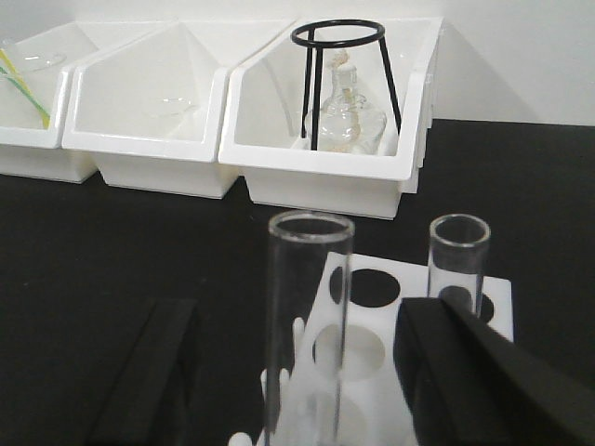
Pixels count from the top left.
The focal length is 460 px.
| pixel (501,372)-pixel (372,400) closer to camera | Pixel (501,372) |
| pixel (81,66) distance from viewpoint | 16.8 inches |
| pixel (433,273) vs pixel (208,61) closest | Pixel (433,273) |
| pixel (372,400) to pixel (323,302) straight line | 1.9 inches |
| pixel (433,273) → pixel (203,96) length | 20.0 inches |
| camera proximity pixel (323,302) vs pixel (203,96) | Pixel (323,302) |
